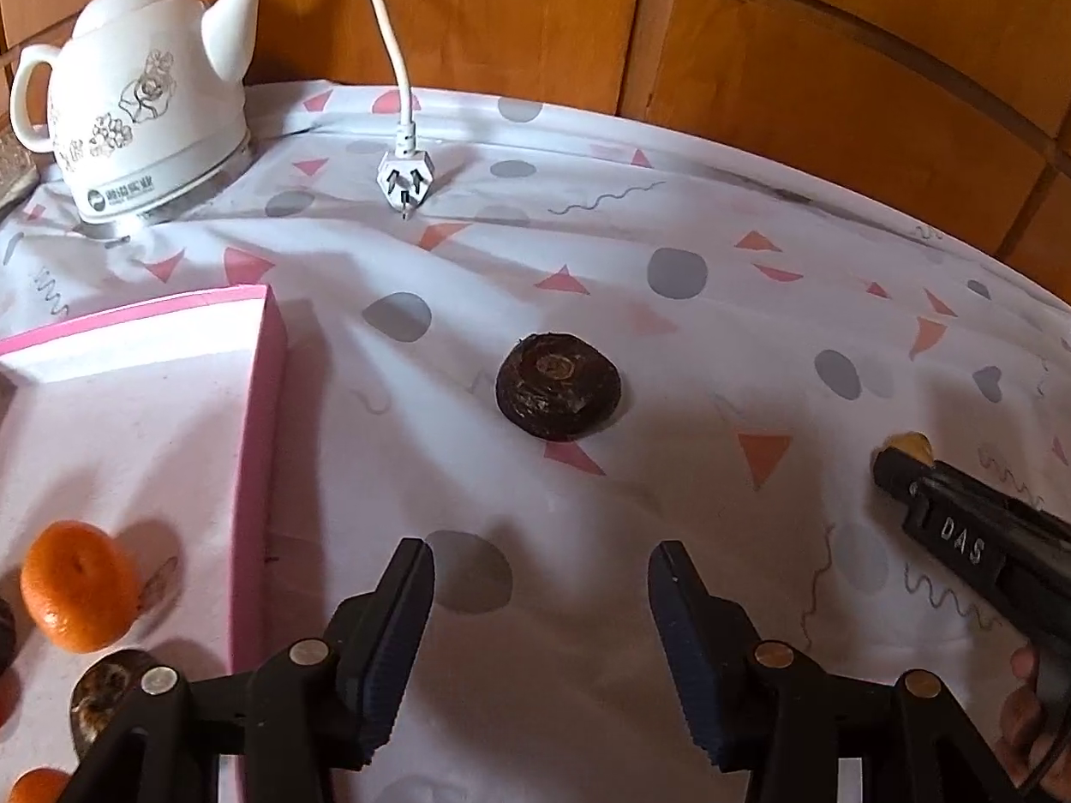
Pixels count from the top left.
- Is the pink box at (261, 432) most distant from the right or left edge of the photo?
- right
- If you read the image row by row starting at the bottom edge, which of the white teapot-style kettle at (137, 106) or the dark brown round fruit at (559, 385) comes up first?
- the dark brown round fruit
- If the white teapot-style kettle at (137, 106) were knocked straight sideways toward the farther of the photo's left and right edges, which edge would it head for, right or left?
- right
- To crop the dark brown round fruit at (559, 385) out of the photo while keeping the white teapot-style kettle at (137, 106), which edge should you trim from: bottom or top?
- bottom
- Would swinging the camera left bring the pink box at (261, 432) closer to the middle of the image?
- yes
